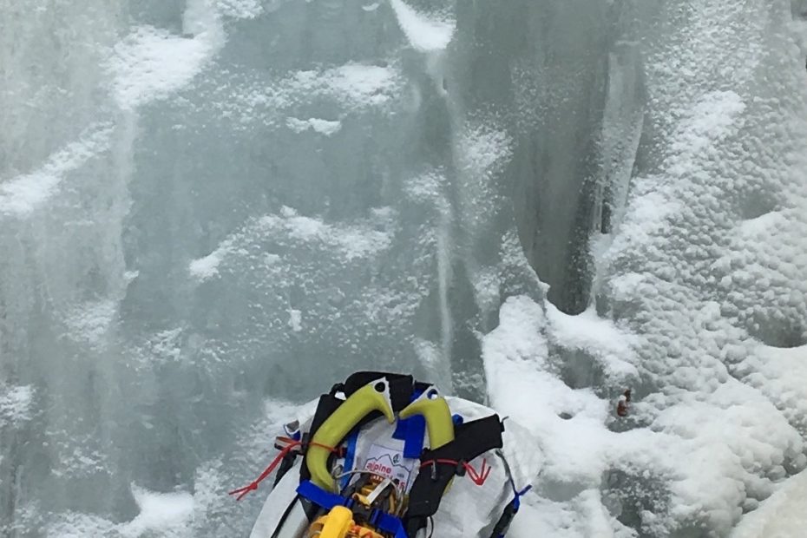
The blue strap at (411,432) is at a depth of 1.7 m.
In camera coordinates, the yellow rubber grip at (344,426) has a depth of 1.7 m.
